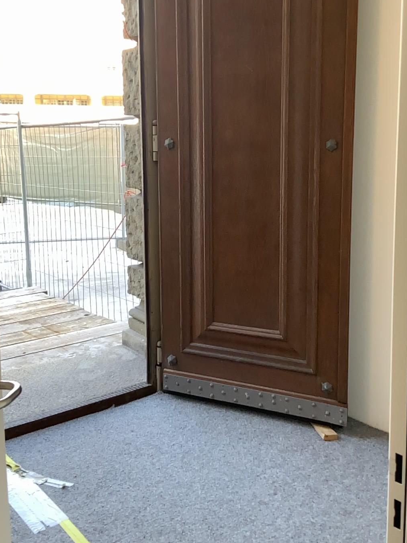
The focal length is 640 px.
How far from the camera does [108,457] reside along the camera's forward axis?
10.5 feet

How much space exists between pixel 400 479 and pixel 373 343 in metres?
2.43

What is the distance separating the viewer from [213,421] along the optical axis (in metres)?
3.57

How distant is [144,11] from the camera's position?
350 centimetres

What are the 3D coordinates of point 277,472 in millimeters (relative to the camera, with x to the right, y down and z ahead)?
(343, 932, 3027)

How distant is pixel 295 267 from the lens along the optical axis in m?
3.34

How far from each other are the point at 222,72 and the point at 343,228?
1.05 metres

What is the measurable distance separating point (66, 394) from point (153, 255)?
3.16 ft

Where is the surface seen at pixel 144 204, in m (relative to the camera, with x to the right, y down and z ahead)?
(-0.35, -0.39, 3.78)

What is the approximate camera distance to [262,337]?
3539 mm

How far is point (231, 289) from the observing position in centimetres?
358

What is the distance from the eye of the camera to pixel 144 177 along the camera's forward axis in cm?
373

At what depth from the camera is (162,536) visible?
101 inches

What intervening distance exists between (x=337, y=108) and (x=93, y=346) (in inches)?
101

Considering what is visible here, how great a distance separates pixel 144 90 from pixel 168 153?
1.26ft

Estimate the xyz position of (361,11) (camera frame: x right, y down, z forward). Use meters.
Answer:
(0.80, -1.32, 3.15)

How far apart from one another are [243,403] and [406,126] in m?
2.91

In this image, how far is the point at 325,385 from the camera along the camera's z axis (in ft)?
11.2
